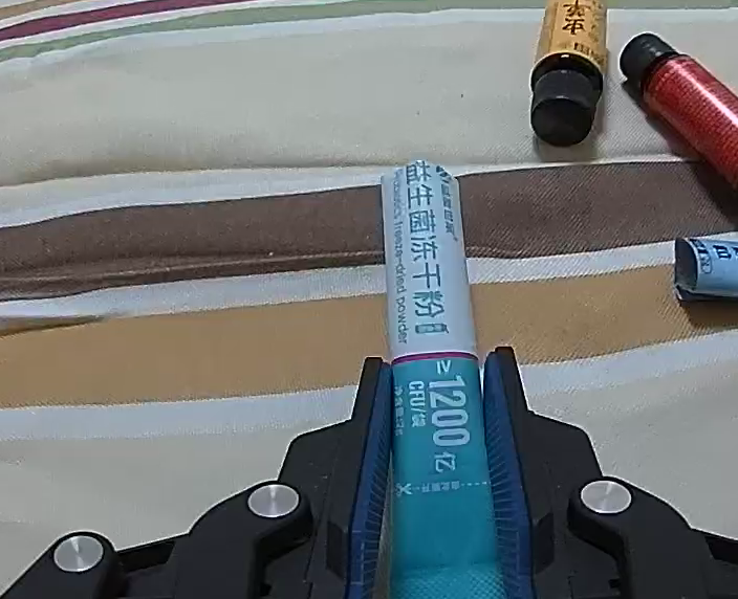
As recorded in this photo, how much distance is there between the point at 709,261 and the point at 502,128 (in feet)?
0.254

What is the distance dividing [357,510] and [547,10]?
0.186 meters

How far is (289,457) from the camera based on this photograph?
97 millimetres

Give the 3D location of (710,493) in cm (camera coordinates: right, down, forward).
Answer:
(7.4, 4.6, 12.5)

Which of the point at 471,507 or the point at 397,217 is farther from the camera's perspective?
the point at 397,217

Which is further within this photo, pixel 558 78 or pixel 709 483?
pixel 558 78

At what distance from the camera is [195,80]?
0.203m

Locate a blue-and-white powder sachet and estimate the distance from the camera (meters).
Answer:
(434,311), 0.123 meters

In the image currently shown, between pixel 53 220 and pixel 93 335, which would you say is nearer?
pixel 93 335

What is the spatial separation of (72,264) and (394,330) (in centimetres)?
9.4

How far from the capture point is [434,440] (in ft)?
0.364

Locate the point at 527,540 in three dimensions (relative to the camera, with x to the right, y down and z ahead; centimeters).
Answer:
(1.9, 3.1, 7.7)

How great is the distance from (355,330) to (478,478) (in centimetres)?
5.4

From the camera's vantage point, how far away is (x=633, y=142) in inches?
7.38

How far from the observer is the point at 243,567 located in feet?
0.234

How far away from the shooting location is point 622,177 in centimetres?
17.8

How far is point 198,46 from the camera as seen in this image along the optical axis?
8.45 inches

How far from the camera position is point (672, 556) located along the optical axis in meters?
0.067
